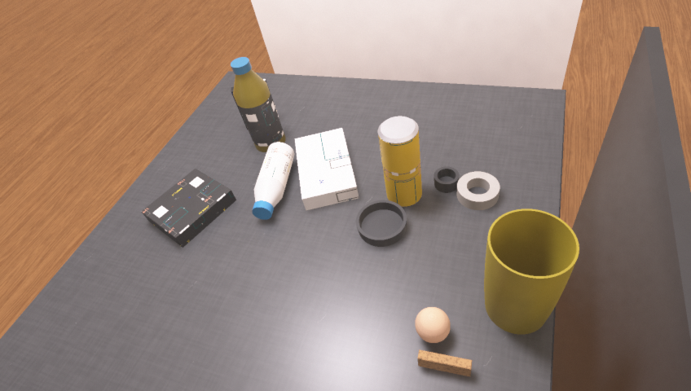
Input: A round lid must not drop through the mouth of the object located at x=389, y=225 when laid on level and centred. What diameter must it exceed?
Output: Around 6 cm.
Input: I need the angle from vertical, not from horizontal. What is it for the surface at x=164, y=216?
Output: Around 90°.
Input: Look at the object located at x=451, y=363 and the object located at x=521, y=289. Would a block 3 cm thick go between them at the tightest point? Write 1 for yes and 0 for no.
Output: 1
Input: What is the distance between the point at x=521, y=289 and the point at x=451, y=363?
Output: Around 12 cm.
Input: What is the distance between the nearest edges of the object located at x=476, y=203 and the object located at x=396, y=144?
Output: Around 5 cm.
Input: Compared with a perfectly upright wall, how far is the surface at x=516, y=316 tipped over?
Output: Around 3°.
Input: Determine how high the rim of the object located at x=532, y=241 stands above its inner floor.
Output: Around 13 cm.
